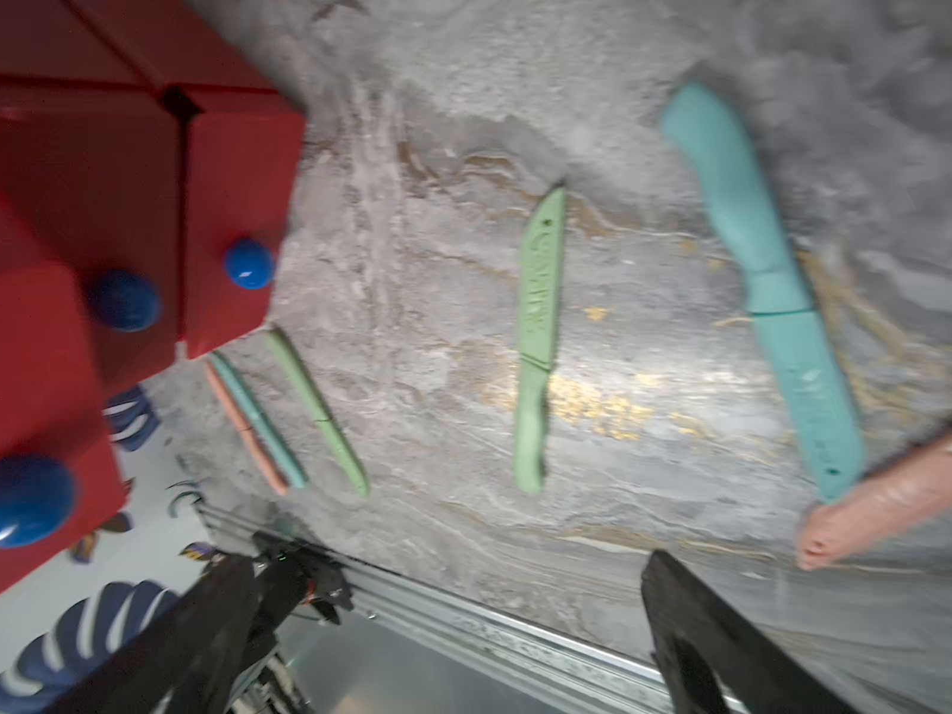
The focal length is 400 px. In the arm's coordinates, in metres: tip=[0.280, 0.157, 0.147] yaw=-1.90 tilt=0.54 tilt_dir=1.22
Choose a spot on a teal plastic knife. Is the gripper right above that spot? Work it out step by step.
Teal plastic knife: at (701, 122)
Spot straight below the gripper: (597, 344)
Gap right in the picture: about 0.024 m
Gap up in the picture: about 0.093 m
Picture right, in the arm's axes = (cos(yaw), sin(yaw)) = (cos(-1.90), sin(-1.90)) = (-0.323, -0.946)
Picture up, in the arm's axes = (-sin(yaw), cos(yaw)) = (0.946, -0.323)
Move = gap right * picture right + gap up * picture up = 0.024 * (-0.323, -0.946) + 0.093 * (0.946, -0.323) = (0.080, -0.053) m
New position = tip + move = (0.280, 0.157) + (0.080, -0.053) = (0.360, 0.104) m
Distance to move = sqrt(0.080^2 + (-0.053)^2) = 0.096 m
Lined up (within 0.02 m)? 0.096 >= 0.02, so no
